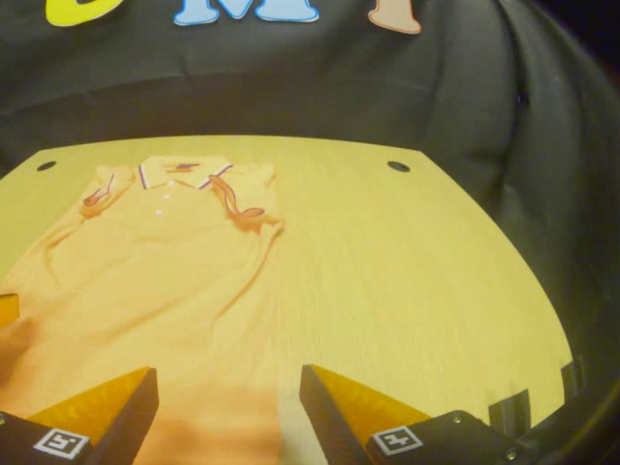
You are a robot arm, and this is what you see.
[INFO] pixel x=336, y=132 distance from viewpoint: 0.712 m
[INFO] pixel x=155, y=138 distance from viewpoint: 0.614 m
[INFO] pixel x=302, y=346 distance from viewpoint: 0.250 m
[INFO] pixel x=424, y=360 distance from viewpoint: 0.257 m
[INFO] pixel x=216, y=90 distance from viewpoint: 0.600 m
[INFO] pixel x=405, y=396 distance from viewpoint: 0.222 m
